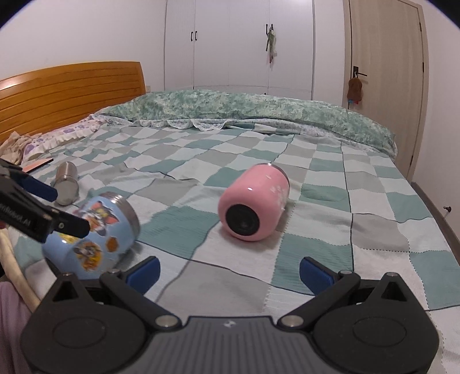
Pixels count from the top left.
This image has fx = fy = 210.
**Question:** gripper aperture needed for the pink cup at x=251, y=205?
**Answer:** 0.075 m

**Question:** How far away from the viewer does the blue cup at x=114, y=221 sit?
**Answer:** 0.205 m

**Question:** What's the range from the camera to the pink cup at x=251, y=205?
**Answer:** 0.247 m

